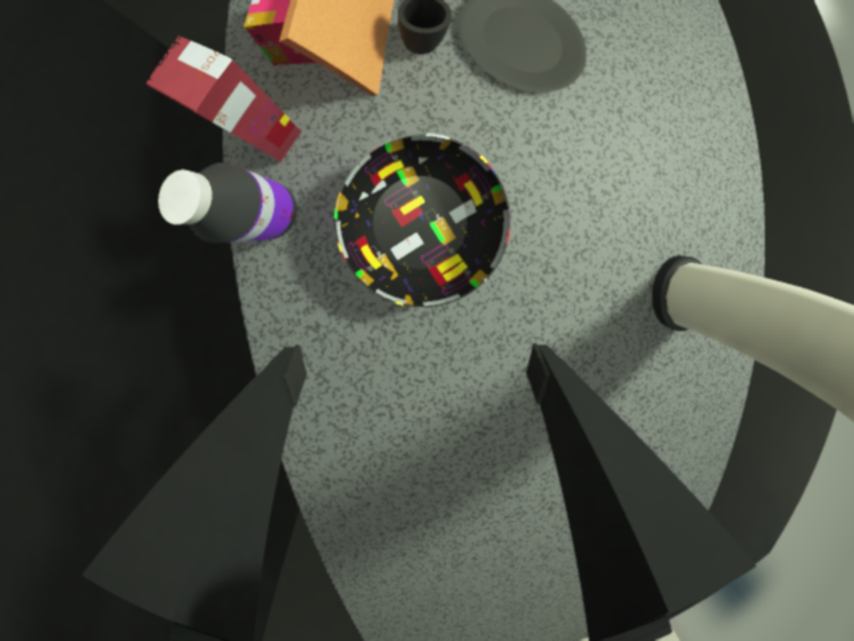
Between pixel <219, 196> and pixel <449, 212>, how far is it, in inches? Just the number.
7.8
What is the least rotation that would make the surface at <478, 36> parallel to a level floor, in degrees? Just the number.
18
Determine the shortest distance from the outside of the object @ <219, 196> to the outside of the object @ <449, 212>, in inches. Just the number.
1.9
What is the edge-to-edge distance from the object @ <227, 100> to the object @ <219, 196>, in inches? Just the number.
0.8
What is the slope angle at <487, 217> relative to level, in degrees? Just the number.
58
